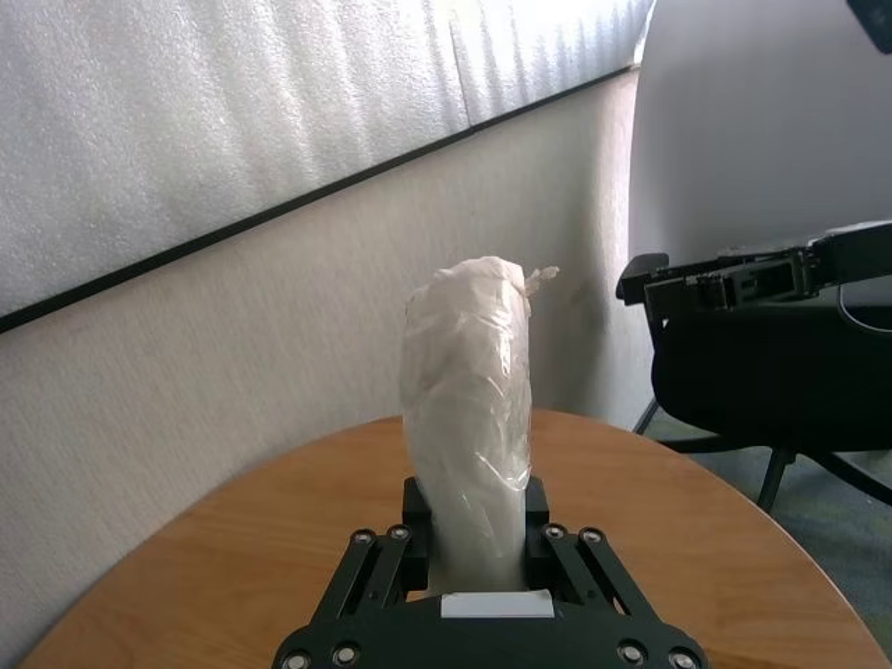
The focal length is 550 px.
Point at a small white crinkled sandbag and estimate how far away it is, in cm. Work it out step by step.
Location: (466, 349)
Opposite edges: (403, 417), (527, 431)
Size in pixels = √((527 - 403)² + (431 - 417)²) = 125 px
Real size ≈ 3.8 cm
Distance from the camera = focal length · real size / size in pixels = 550 · 3.8 / 125 = 16.7 cm
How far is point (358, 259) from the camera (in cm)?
71.1
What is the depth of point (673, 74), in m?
1.135
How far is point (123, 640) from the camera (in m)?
0.427
